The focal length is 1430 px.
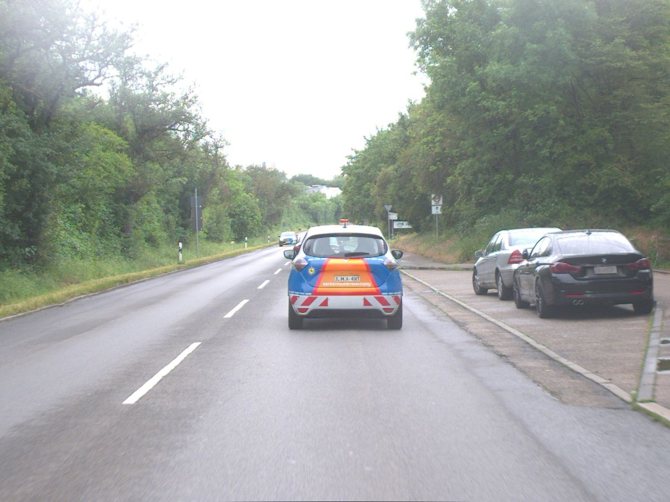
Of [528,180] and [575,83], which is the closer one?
[575,83]

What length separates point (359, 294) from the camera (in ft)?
66.0

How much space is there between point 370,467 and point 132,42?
122ft

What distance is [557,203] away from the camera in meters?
53.4

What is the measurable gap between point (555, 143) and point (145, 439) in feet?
141

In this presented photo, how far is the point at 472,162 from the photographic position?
57.5m

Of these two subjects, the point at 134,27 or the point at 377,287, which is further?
the point at 134,27

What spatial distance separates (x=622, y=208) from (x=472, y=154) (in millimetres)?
13427

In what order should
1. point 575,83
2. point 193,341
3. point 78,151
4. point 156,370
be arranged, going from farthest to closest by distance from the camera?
point 575,83
point 78,151
point 193,341
point 156,370

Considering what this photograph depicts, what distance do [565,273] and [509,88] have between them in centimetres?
3011

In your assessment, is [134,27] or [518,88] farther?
[518,88]

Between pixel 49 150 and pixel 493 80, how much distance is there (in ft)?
74.1

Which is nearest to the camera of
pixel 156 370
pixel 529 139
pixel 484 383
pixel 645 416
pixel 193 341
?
pixel 645 416

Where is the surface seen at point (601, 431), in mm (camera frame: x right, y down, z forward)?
(2036, 1378, 10984)

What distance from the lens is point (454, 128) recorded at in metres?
68.7

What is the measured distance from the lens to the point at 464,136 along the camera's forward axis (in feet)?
198

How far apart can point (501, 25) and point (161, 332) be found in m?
36.5

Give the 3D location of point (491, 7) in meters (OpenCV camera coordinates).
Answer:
(6.17, -9.54, 56.49)

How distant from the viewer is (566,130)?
2242 inches

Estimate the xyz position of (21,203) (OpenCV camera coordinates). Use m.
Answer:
(-9.18, -1.40, 42.09)

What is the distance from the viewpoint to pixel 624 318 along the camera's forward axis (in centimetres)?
2335

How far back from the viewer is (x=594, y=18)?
5108cm

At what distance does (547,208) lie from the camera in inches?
2128
